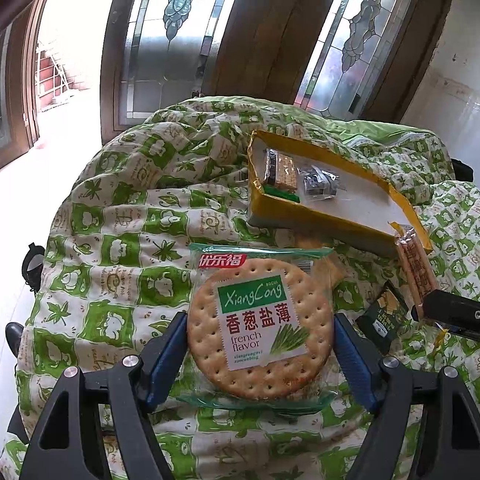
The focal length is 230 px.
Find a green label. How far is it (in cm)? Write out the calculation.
Location: (252, 294)
Opposite edges: (219, 300), (283, 287)
Size in the image = sqrt((283 - 219)^2 + (300 - 287)^2) = 65 px
Actual size ≈ 3.2 cm
Depth = focal length * actual size / size in the image = 230 * 3.2 / 65 = 11.3 cm
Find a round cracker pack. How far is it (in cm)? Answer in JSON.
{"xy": [260, 319], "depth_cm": 10.3}
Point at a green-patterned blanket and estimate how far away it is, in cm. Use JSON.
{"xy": [167, 185], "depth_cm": 24.8}
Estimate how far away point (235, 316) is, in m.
0.104
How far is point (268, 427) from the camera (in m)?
0.127
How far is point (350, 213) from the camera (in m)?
0.324
